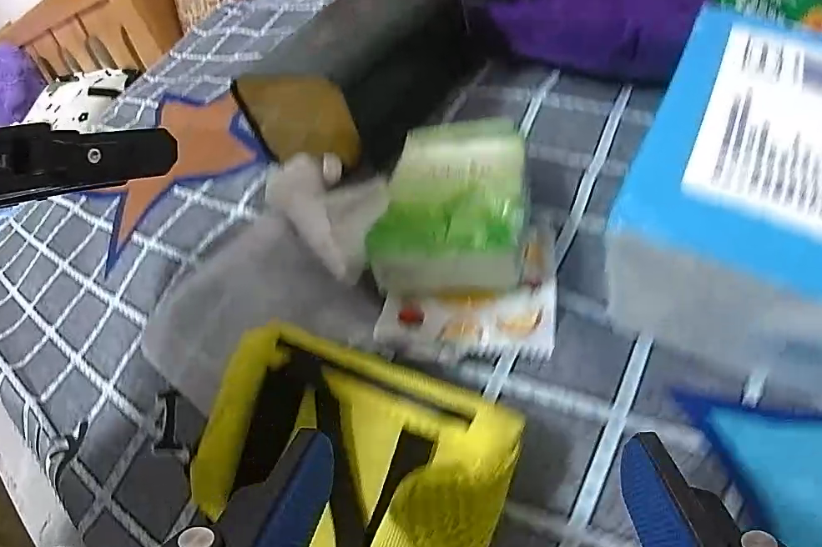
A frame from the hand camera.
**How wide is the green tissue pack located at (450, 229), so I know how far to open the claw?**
0.051 m.

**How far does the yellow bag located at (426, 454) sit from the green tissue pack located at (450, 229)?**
0.078 m.

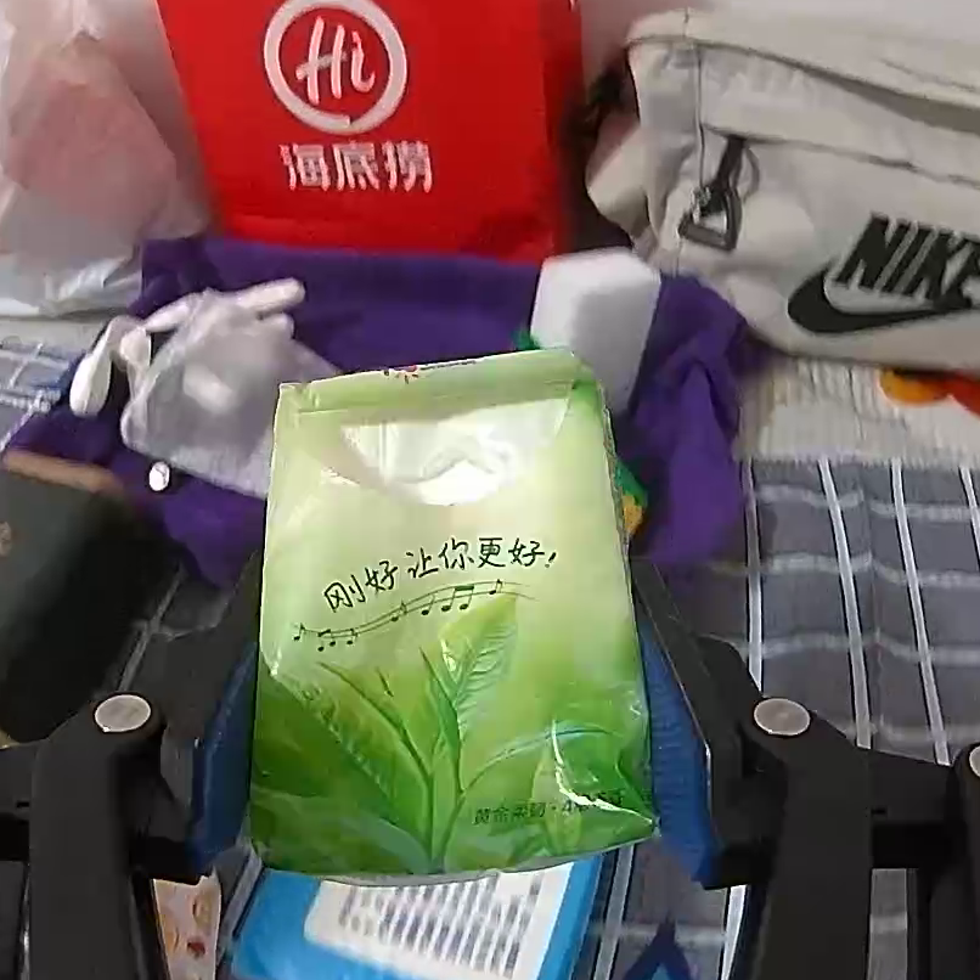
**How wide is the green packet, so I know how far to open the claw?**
0.050 m.

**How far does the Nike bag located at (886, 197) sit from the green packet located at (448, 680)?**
0.343 m.

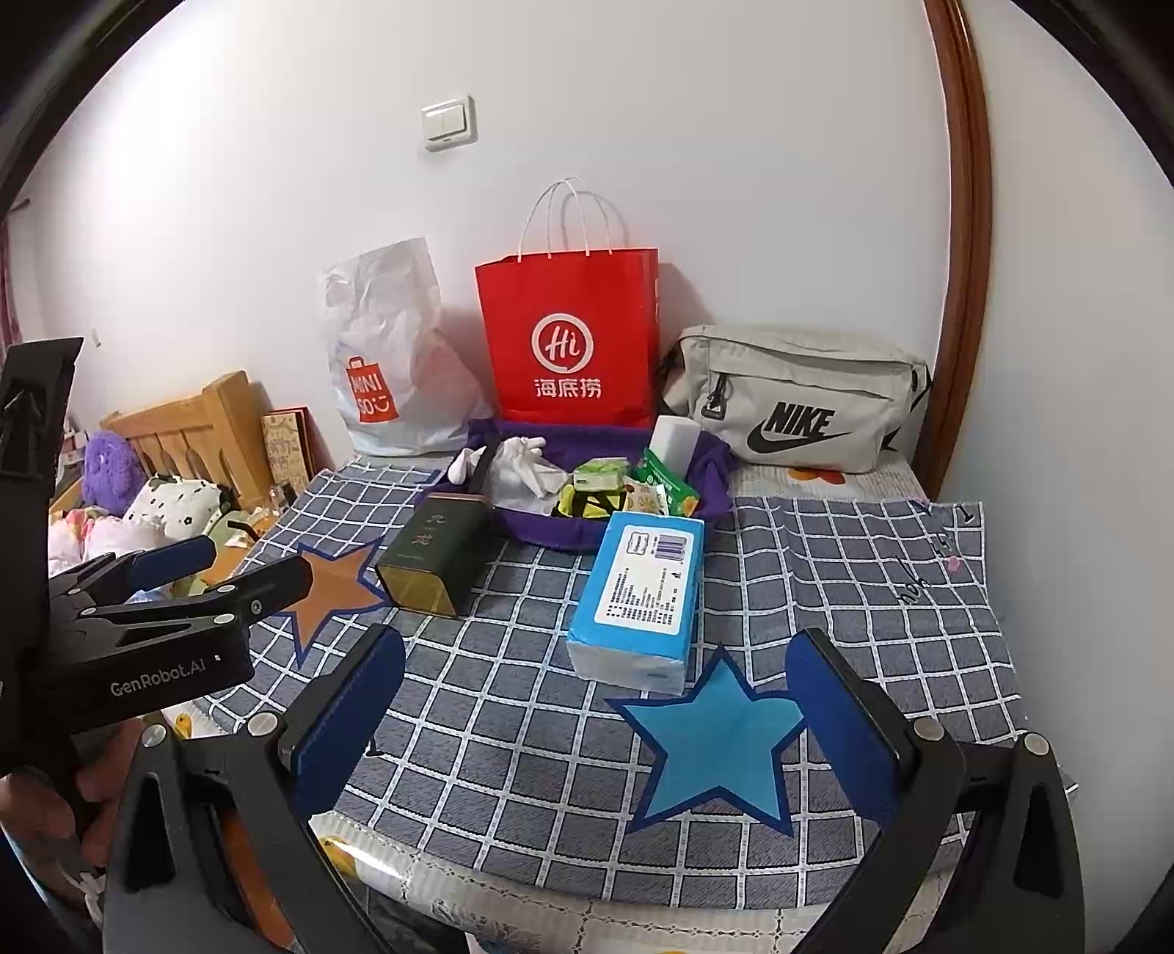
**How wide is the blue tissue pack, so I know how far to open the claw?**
0.089 m.

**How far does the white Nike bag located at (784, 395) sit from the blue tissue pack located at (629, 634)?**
0.383 m.

